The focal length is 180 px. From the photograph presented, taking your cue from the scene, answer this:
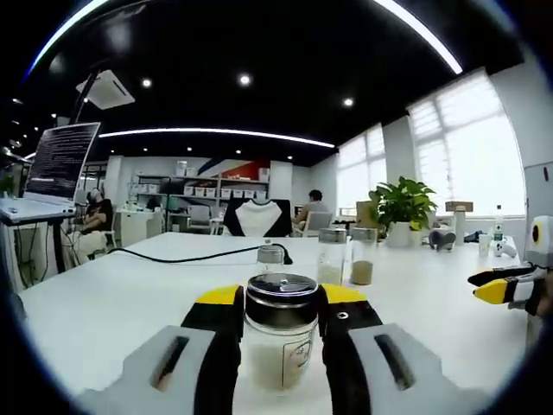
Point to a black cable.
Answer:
(190, 259)

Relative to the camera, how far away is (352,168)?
12.260 ft

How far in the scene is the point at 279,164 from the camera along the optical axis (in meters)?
5.380

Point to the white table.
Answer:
[112, 303]

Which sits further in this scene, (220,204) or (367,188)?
(220,204)

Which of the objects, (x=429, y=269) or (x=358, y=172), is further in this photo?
(x=358, y=172)

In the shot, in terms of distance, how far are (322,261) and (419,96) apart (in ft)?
10.043

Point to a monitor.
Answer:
(60,160)

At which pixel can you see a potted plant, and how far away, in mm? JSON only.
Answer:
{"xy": [402, 207], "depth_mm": 735}

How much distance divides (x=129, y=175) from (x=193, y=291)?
20.183 feet

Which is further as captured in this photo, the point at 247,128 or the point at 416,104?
the point at 247,128

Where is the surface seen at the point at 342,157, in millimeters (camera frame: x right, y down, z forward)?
(1459, -1168, 4126)

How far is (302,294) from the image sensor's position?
0.089 m

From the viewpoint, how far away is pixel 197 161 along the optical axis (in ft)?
16.135

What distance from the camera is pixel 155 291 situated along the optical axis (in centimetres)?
23.0

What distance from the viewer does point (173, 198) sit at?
10.849 ft

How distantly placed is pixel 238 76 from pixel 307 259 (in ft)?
9.316

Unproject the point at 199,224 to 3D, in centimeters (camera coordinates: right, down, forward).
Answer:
(-202.4, 44.6, 406.8)

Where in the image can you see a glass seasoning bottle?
(278, 346)

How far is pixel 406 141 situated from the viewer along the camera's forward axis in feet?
7.256

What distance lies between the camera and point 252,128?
3.901 meters

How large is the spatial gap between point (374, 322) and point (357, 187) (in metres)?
3.850
